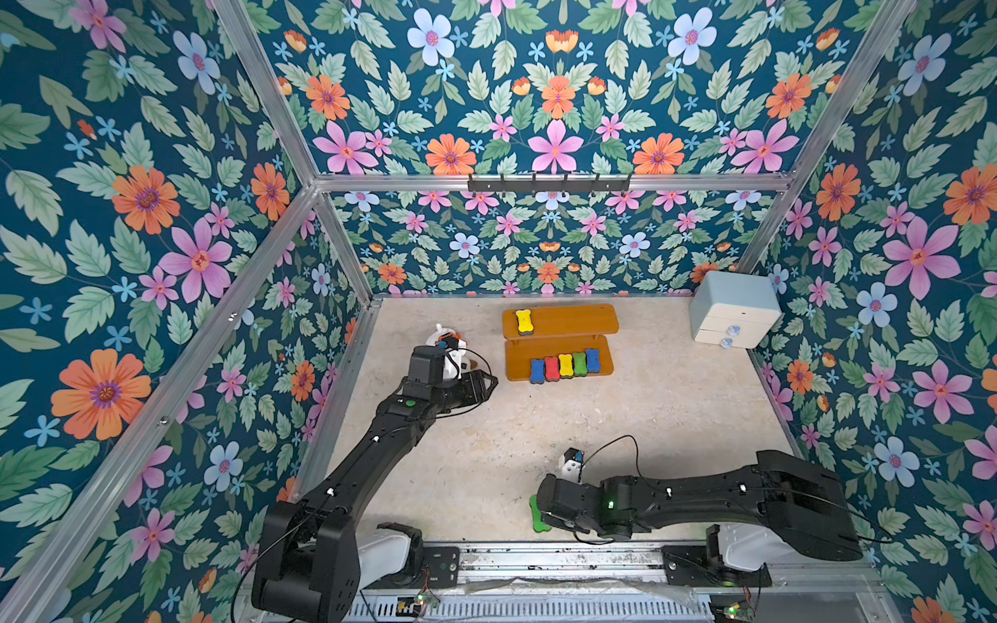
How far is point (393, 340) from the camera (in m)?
1.13
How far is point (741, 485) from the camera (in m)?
0.46
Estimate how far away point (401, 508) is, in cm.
83.2
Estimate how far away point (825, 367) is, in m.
0.89
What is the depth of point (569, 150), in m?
0.90
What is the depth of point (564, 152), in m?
0.91
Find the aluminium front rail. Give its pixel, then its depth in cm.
(495, 577), 74.7 cm
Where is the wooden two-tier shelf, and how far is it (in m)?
(573, 342), 1.091 m
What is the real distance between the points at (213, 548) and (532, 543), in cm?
58.0
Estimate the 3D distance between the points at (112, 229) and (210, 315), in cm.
18.3
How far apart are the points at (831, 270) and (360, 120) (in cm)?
111.0
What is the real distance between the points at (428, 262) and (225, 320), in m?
0.58
